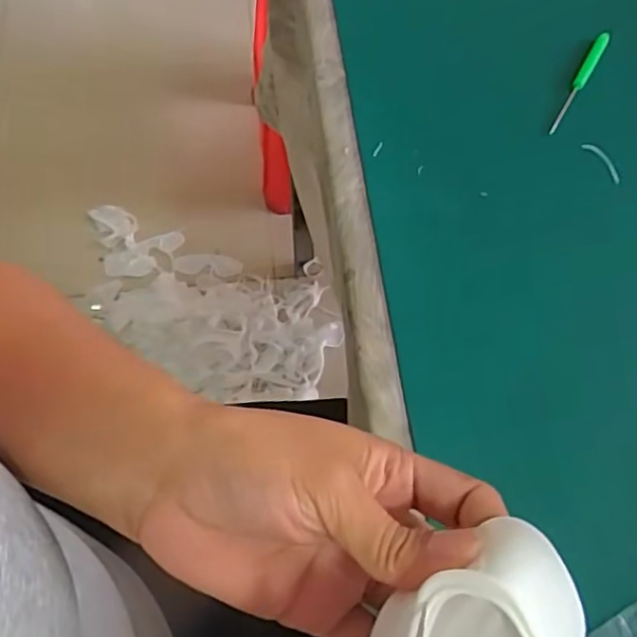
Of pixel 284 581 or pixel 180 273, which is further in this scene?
pixel 180 273

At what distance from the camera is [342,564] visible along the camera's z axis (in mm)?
239

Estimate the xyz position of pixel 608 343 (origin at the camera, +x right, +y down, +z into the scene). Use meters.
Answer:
(0.237, 0.021, 0.535)

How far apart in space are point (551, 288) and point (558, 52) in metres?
0.19

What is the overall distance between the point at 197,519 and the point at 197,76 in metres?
1.63

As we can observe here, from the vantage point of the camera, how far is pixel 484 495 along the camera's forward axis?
232 millimetres

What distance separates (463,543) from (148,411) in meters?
0.12

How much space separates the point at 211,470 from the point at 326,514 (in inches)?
1.56

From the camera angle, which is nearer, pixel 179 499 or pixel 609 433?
pixel 179 499

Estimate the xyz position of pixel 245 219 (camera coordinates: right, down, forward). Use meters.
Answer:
(-0.167, -0.229, 1.508)

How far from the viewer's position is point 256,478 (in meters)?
0.21

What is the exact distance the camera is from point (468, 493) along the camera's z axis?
23.2cm

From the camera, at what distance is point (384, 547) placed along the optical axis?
0.693 ft

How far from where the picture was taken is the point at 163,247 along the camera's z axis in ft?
4.46

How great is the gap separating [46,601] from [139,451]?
2.22 inches

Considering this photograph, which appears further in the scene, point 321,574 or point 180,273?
point 180,273

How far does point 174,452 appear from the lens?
0.22 meters

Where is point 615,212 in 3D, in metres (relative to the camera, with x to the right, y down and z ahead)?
(0.221, -0.079, 0.486)

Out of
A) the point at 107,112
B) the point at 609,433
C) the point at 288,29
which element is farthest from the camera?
the point at 107,112

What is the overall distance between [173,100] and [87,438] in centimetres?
165.6

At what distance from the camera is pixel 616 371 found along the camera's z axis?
1.772ft

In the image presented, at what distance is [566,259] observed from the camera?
50.5cm

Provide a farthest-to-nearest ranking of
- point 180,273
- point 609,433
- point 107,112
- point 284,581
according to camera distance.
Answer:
point 107,112 > point 180,273 > point 609,433 > point 284,581
